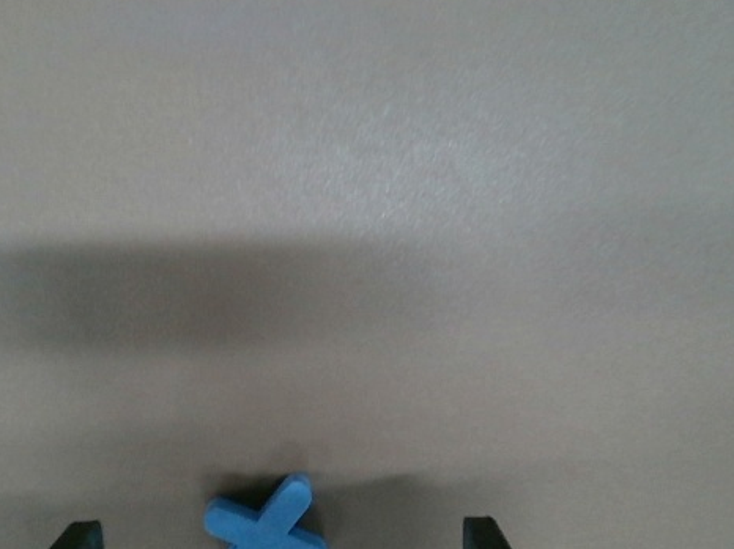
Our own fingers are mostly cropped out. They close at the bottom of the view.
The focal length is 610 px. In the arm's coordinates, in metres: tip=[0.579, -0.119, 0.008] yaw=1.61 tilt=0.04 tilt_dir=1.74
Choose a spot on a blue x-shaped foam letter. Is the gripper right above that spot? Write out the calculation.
Blue x-shaped foam letter: at (265, 532)
Going straight down, the gripper lands at: (284, 512)
Offset right in the image ≈ -0.006 m
Offset up in the image ≈ -0.006 m
Image right, in the arm's axes = (cos(yaw), sin(yaw)) = (cos(1.61), sin(1.61)) = (-0.039, 0.999)
Image up, in the arm's axes = (-sin(yaw), cos(yaw)) = (-0.999, -0.039)
Move = offset right × image right + offset up × image up = -0.006 × (-0.039, 0.999) + (-0.006) × (-0.999, -0.039) = (0.006, -0.006) m
Target = tip + move = (0.579, -0.119) + (0.006, -0.006) = (0.585, -0.125) m
Distance to move = √(0.006² + (-0.006)²) = 0.008 m
Lined up (within 0.02 m)? 0.008 < 0.02, so yes
